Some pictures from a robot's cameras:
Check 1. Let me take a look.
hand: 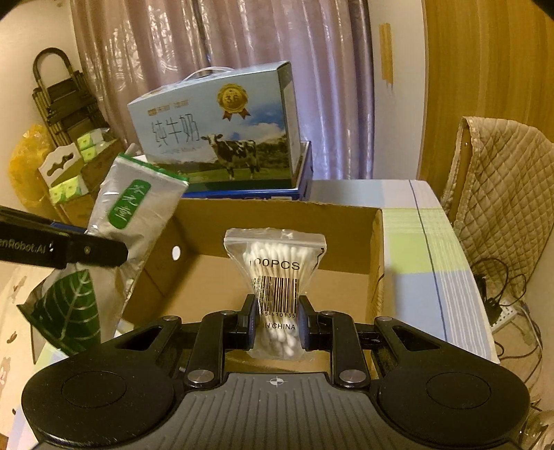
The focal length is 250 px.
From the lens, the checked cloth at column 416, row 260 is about 15.4 inches away.
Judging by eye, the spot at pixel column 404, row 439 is 1.3 inches from the camera.
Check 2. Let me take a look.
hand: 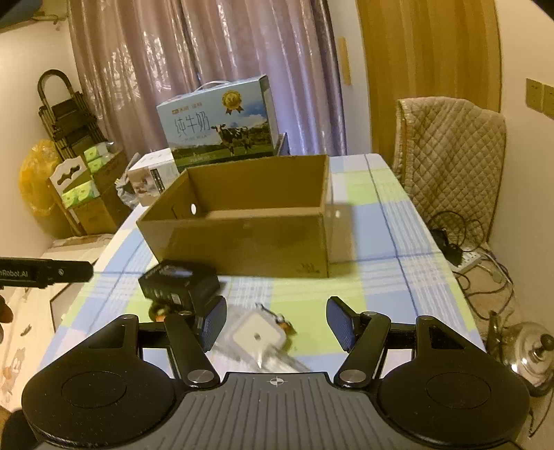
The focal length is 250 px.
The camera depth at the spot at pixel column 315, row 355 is 12.6 inches.
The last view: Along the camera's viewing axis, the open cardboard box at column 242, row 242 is 15.7 inches out.
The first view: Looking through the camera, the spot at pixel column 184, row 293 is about 16.3 inches away.
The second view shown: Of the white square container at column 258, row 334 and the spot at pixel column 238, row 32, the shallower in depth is the white square container at column 258, row 334.
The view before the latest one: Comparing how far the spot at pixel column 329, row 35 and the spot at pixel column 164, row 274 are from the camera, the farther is the spot at pixel column 329, row 35.
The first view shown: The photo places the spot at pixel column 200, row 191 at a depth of 18.3 inches.
